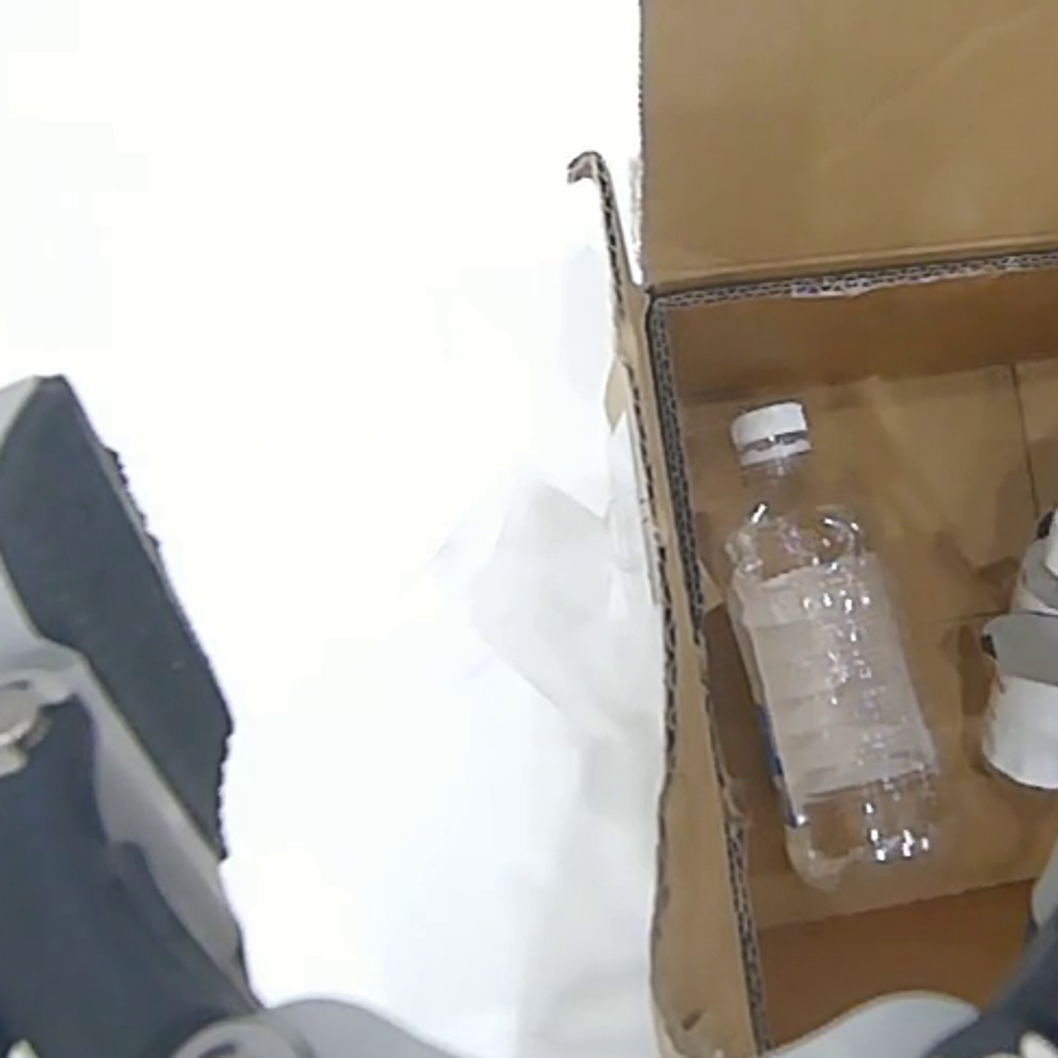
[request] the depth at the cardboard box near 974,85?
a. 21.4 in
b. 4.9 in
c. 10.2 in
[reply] c. 10.2 in
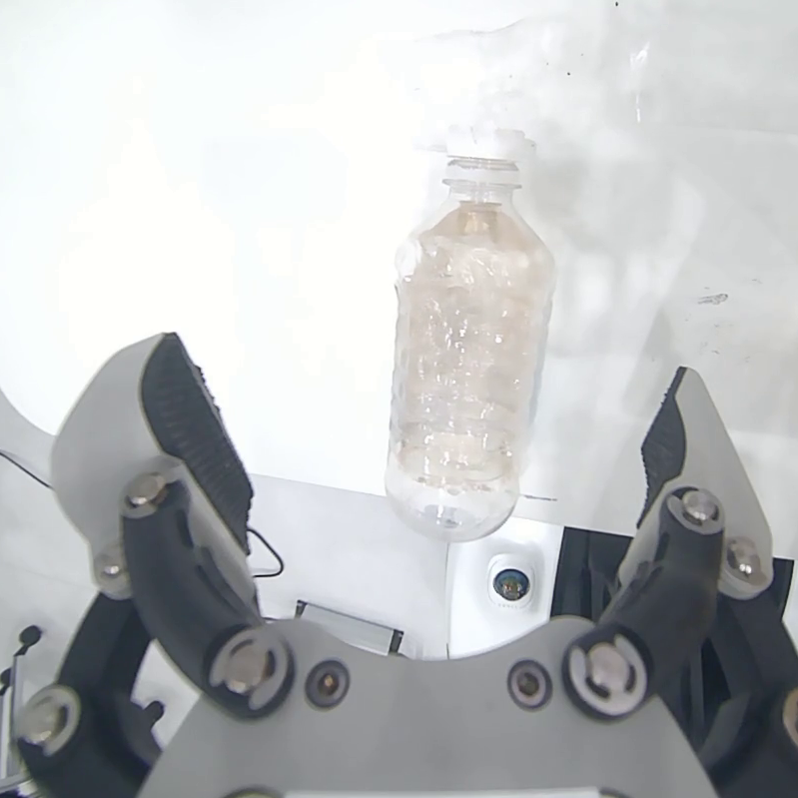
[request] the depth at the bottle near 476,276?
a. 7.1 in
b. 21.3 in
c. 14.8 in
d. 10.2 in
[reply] a. 7.1 in
